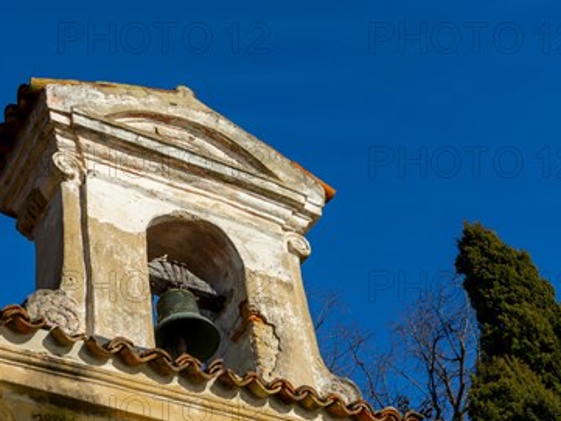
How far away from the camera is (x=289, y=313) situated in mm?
9481

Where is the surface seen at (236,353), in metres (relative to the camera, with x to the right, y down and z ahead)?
(-0.30, 1.00, 9.28)

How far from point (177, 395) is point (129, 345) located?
40 centimetres

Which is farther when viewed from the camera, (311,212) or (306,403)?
(311,212)

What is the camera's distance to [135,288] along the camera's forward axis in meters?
8.76

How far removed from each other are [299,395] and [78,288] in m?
1.66

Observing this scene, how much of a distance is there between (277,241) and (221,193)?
22.0 inches

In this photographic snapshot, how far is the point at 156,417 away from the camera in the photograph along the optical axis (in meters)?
7.39

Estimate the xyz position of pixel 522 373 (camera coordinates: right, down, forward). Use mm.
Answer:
(2298, 1549, 12741)

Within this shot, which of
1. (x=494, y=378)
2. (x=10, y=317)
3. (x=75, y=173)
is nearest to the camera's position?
(x=10, y=317)

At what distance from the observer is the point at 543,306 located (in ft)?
44.7

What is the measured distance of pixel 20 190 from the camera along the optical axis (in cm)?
972

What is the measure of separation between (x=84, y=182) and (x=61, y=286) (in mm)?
982

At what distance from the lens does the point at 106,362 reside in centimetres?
739

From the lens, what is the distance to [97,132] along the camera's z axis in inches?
374

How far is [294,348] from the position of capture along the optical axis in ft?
30.3

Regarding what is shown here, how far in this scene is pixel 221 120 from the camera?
10.4 meters

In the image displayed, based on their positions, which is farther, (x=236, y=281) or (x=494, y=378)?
(x=494, y=378)

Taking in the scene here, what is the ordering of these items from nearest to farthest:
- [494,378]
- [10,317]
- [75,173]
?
1. [10,317]
2. [75,173]
3. [494,378]

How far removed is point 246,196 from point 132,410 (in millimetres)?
3005

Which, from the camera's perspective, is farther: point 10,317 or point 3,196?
point 3,196

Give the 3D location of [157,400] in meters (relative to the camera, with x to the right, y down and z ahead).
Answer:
(-0.69, 1.07, 7.46)

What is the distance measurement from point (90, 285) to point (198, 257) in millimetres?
1468
